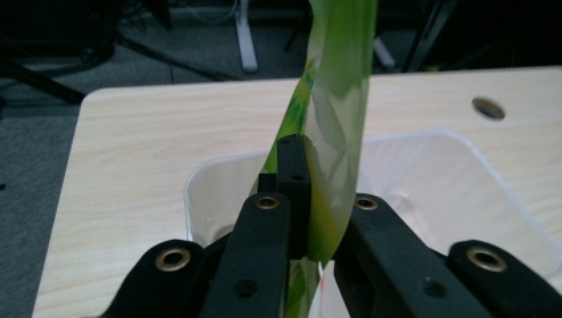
Q: How far does pixel (256, 171) lie from the point of view of this shot? A rough figure will do.
A: 22 centimeters
Q: If I'm looking through this camera, how far away is pixel (40, 166)? A rough figure will do.
A: 97 centimeters
Q: Is pixel (430, 119) further away from the camera than pixel (537, 210)? (yes/no)
A: yes
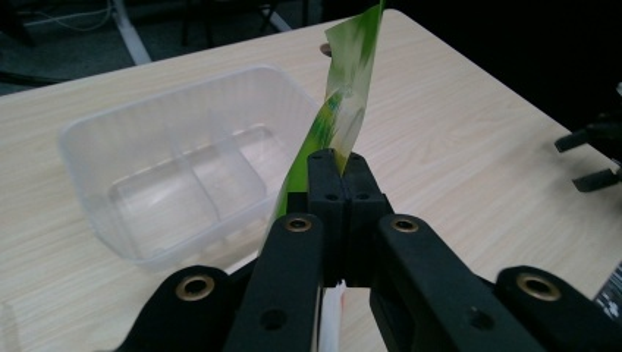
Q: How far does pixel (443, 138) lie from the point of view of this shot? A rough figure will do.
A: 49 centimeters
Q: If I'm looking through this camera, how far away is pixel (104, 106)? A rough figure will do.
A: 43 centimeters
Q: Is pixel (34, 50) further away from the camera than pixel (222, 255)? (yes/no)
A: yes
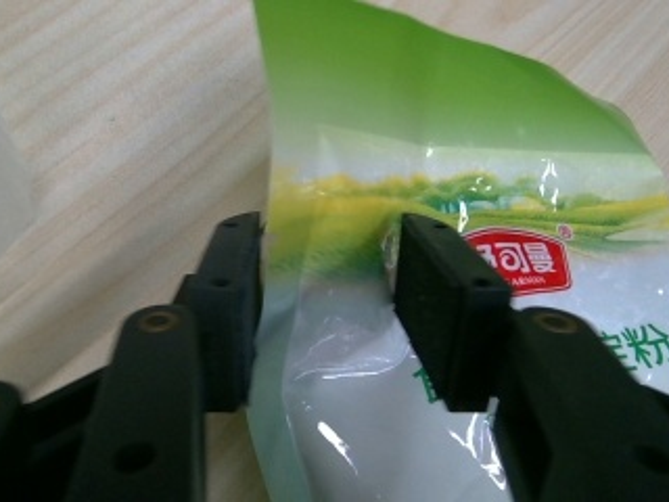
Q: How far does pixel (134, 224) lie from the point of view of this shot? A rough figure will do.
A: 12 centimeters
Q: If I'm looking through this camera, how far away is pixel (49, 63)? A rough figure will do.
A: 12 centimeters
Q: Is pixel (86, 333) further away from the camera than pixel (578, 243)? (yes/no)
A: no
